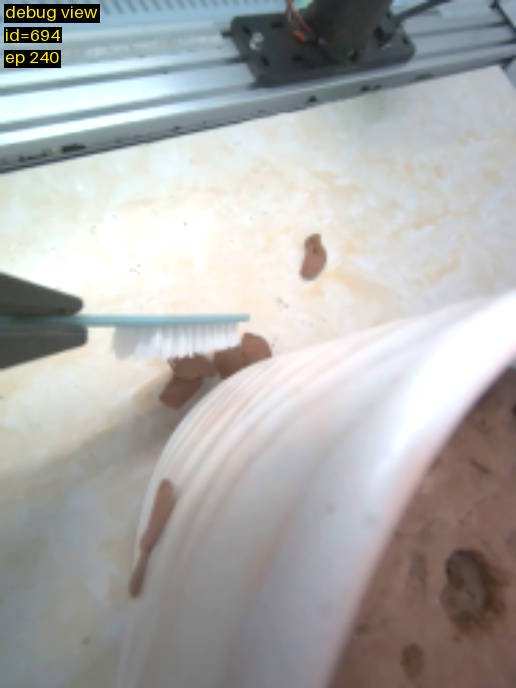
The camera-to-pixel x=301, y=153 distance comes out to 251 mm.
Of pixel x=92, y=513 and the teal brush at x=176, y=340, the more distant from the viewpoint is pixel x=92, y=513.
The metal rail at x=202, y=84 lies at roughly 231 mm from the camera.
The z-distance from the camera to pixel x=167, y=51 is 224 mm.
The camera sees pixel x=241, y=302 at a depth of 215 mm.
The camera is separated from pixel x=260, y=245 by 226 mm.
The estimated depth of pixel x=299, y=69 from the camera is 250 mm.
